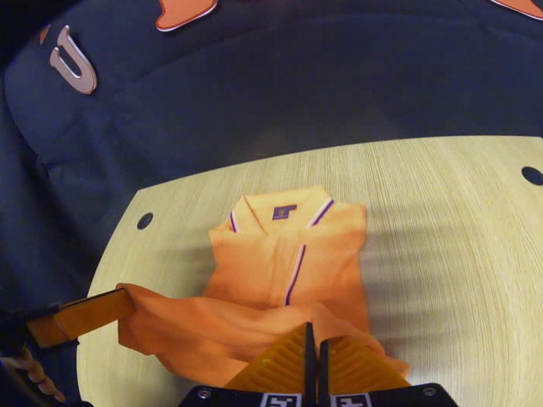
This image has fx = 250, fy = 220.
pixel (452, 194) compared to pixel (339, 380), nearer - pixel (339, 380)
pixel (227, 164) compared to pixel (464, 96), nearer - pixel (464, 96)
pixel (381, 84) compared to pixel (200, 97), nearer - pixel (381, 84)
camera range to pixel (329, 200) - 38.4 cm
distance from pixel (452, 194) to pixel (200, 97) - 48.0 cm
